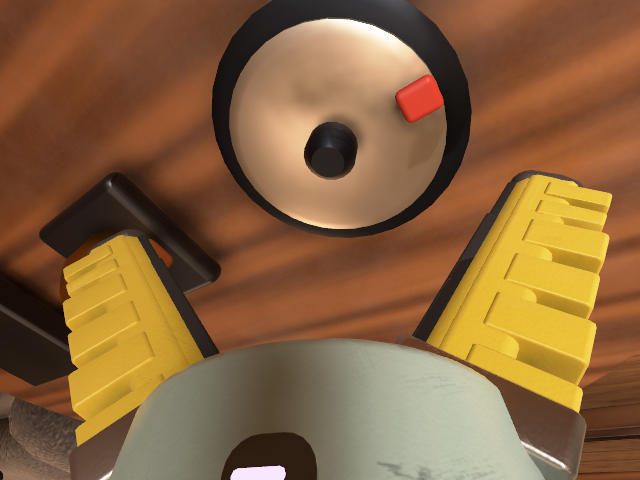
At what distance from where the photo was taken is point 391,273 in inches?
11.11

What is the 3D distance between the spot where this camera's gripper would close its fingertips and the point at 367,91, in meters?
0.083

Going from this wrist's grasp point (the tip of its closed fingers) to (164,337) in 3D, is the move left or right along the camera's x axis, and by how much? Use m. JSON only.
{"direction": "left", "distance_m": 0.034}

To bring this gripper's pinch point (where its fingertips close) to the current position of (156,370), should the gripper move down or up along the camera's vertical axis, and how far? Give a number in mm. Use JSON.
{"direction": "down", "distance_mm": 26}

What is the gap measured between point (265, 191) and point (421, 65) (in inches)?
4.13

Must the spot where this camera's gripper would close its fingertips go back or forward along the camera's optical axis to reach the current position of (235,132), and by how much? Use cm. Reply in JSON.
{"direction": "forward", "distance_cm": 6.8}

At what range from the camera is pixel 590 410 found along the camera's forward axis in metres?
1.336

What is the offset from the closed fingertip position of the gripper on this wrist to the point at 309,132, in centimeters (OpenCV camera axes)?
(-0.7, -5.5, 6.0)

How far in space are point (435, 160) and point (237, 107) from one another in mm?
104

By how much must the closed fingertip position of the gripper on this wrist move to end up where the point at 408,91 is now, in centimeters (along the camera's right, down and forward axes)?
(3.7, -6.5, 3.5)

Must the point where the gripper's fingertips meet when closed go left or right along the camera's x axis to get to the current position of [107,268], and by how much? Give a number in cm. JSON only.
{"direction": "left", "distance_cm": 6.0}

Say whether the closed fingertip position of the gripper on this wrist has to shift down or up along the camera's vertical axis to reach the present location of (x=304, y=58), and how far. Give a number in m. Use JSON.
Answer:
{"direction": "up", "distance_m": 0.081}

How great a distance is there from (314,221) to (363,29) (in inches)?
4.15

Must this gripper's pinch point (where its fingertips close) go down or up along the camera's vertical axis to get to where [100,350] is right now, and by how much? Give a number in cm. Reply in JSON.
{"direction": "down", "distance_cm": 2.4}

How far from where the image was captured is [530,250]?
7.5 cm

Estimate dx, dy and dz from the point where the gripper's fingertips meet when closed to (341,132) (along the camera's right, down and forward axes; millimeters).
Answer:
(9, -51, 47)

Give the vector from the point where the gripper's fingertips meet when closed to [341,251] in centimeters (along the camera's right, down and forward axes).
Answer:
(1.6, 0.9, 15.7)

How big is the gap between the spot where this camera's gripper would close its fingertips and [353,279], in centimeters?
18.0

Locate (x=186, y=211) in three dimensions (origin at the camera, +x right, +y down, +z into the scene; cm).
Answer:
(-10.5, -2.2, 27.5)

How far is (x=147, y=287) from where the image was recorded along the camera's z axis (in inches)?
3.48
